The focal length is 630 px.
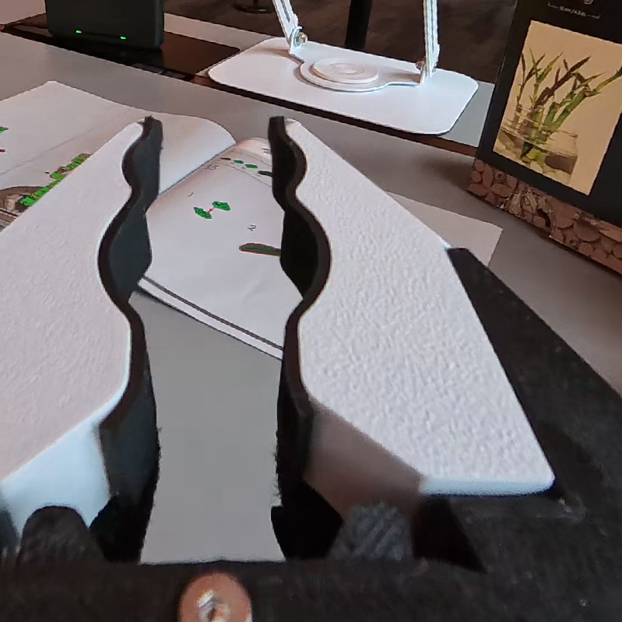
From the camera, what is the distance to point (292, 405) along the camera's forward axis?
0.078 metres

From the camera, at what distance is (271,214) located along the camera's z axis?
1.247 feet

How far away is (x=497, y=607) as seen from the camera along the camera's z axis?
0.195 feet

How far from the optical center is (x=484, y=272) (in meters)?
0.095

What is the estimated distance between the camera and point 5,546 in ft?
0.222

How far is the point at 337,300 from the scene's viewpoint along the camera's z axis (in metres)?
0.088

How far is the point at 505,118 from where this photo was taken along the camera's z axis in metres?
0.393

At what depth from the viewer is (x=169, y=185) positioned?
0.387 m

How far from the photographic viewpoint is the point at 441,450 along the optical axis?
0.242ft
